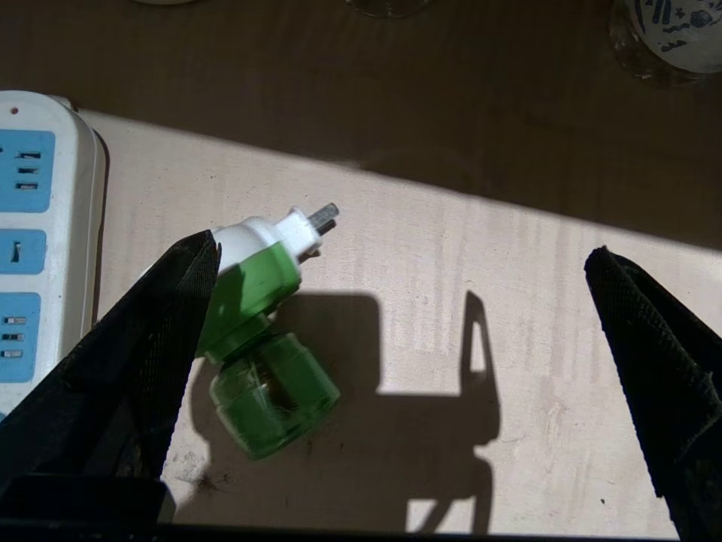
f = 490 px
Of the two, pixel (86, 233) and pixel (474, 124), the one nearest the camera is pixel (86, 233).
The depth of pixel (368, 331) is 24 cm.
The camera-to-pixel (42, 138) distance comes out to 21 cm.
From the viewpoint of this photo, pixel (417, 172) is 26 cm away.
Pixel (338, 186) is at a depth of 25 cm.
